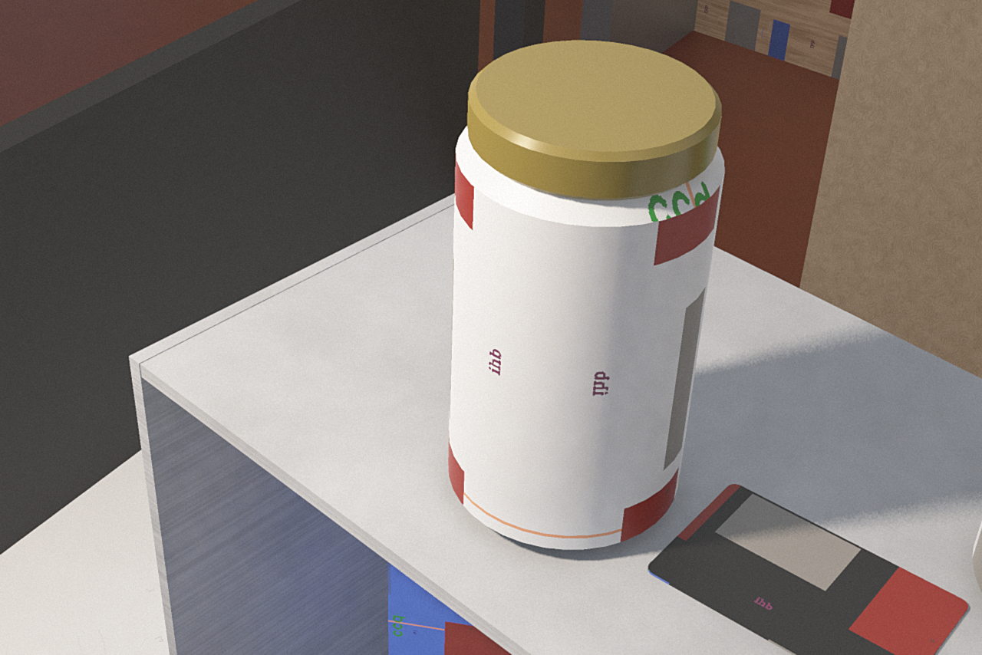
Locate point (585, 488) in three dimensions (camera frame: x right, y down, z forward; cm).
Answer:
(2.9, 4.9, 45.0)

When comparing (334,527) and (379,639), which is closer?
(334,527)

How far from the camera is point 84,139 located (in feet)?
2.52

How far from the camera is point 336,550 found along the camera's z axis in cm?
69.0

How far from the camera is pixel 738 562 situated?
470mm

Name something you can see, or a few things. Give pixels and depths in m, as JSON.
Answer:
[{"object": "jar", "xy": [579, 288], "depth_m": 0.406}]

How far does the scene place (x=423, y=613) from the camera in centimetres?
61.0

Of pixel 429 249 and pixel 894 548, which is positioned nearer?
pixel 894 548

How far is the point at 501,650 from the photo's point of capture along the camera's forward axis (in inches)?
24.20

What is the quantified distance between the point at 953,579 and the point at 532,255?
18.0 cm

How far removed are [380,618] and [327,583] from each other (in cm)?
5.9

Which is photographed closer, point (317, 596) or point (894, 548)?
point (894, 548)

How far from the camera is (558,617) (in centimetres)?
45.0

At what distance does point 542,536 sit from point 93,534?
45.4 cm

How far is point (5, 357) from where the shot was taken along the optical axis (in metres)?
0.78

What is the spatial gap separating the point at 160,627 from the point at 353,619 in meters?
0.13

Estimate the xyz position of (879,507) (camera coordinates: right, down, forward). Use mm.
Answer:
(130, 60, 495)

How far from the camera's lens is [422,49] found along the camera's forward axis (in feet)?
3.31
